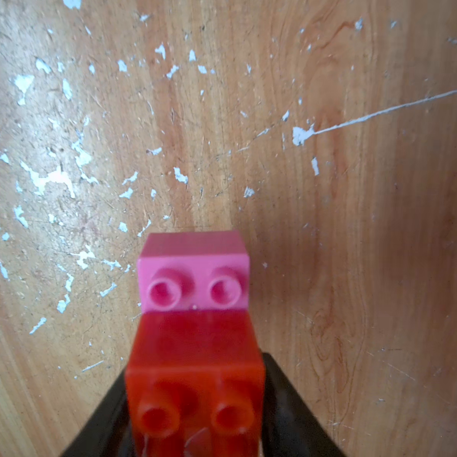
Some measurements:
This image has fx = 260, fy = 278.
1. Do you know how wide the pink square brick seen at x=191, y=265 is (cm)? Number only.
2.2
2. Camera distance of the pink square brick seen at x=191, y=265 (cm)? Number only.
7.2
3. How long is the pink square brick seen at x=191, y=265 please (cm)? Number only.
3.2
